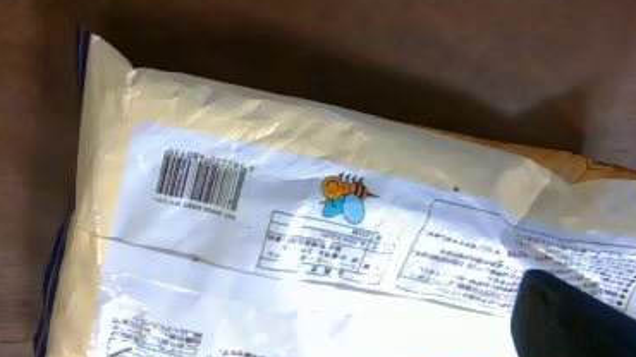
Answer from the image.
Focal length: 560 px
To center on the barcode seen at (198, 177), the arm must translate left.
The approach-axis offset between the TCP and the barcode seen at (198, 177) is 7 centimeters.
